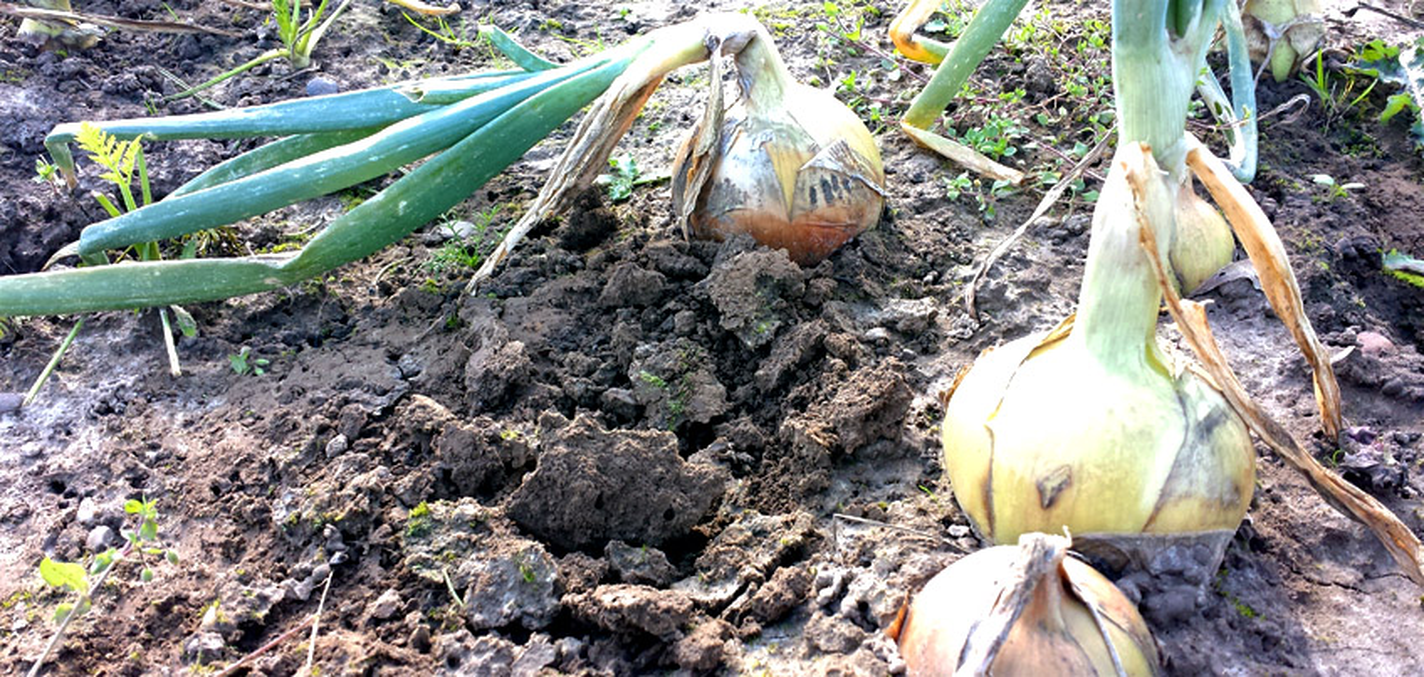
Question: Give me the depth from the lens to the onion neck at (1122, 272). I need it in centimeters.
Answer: Roughly 40.7 cm from the viewpoint.

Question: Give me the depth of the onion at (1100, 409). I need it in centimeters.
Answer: Roughly 40.8 cm from the viewpoint.

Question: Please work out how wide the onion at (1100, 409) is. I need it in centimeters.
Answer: Something like 8.5 cm.

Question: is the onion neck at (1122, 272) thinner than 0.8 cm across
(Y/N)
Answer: N

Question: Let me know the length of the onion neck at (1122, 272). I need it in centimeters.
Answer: Looks like 6.4 cm.

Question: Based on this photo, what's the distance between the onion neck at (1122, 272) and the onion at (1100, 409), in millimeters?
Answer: Looks like 40 mm.

